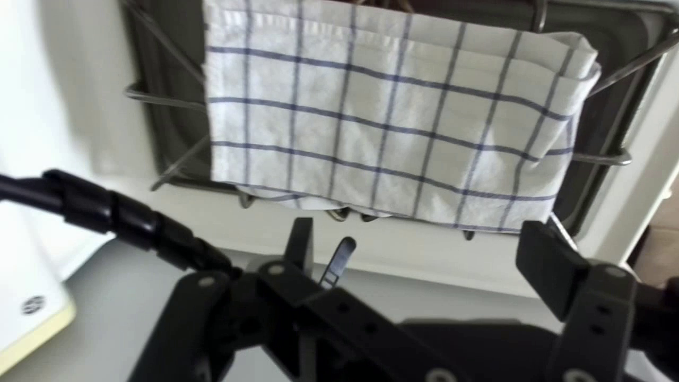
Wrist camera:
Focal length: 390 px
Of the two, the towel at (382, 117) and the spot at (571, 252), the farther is the towel at (382, 117).
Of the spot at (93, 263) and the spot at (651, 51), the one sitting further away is the spot at (93, 263).
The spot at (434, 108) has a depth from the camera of 12.9 inches.
